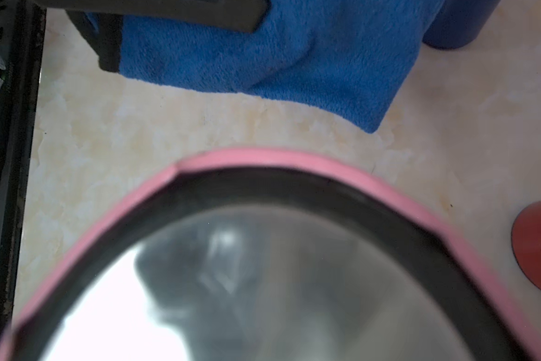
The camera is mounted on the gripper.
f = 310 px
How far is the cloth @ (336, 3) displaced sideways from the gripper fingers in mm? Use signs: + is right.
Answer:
+17
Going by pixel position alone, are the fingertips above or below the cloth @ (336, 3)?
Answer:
below
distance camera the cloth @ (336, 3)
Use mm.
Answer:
119
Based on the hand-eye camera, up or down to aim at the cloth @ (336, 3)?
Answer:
up
